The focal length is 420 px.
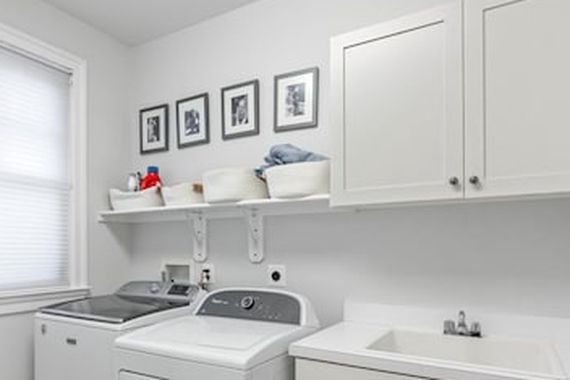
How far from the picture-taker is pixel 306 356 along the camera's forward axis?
1.47m

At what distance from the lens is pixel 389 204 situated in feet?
5.62

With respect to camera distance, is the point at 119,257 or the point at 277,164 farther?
the point at 119,257

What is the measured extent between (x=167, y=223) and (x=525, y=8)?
2033mm

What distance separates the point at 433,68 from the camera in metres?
1.64

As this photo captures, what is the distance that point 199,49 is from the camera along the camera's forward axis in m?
2.67

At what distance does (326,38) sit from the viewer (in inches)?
89.2

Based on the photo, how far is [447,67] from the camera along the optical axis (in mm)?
1616

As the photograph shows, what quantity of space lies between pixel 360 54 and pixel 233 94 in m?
0.91

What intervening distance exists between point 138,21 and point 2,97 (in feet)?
3.05

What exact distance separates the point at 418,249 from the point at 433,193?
16.5 inches

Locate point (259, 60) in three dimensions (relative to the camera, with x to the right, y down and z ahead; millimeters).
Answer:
(-153, -692, 2437)

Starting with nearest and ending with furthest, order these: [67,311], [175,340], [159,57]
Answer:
[175,340], [67,311], [159,57]

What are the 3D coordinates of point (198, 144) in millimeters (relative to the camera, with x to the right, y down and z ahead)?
(-536, -259, 2572)

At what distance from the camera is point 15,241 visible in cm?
209

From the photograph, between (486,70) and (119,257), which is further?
(119,257)

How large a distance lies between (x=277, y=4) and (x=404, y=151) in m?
1.24

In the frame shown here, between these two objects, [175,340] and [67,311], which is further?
[67,311]

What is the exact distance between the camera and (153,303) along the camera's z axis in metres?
2.16

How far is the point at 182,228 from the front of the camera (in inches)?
101

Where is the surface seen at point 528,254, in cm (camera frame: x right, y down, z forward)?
(95, 27, 173)

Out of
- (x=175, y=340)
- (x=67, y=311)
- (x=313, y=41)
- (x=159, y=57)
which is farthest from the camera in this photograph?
(x=159, y=57)

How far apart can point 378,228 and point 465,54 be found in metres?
0.80
